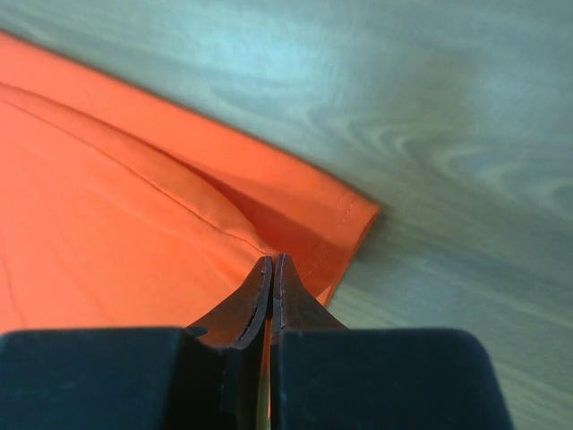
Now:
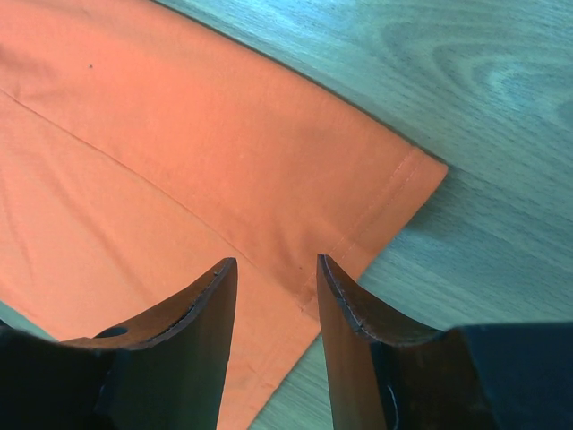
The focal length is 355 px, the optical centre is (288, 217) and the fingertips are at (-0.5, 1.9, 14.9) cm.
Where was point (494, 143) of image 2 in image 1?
[409, 192]
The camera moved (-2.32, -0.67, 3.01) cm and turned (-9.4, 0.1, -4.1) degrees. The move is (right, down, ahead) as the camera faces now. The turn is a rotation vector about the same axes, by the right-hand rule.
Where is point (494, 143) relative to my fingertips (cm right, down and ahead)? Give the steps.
In image 1: (409, 192)
Lens distortion: small
With the camera's turn undone = (409, 192) rotated by (9.4, -0.1, 4.1) degrees = (415, 141)
Parallax in x = 415 - 494 = -79 px
Pixels from centre = 415 - 288 = 127 px
Depth = (focal length * move right - pixels from centre * move ahead) / parallax = (355 * (-2.32) - 127 * 3.01) / (-79) = (-823.6 - 382.27) / (-79) = -1205.87 / (-79) = 15.3 cm
Right of the camera = (x - centre x) * depth / focal length = (494 - 288) * 15.3 / 355 = 8.9 cm
Down from the camera = (y - centre y) * depth / focal length = (143 - 217) * 15.3 / 355 = -3.2 cm
Offset = (right, down, depth) - fingertips = (8.9, -3.2, 15.3) - (-0.5, 1.9, 14.9) = (9.4, -5.1, 0.4) cm
Between the fingers? no
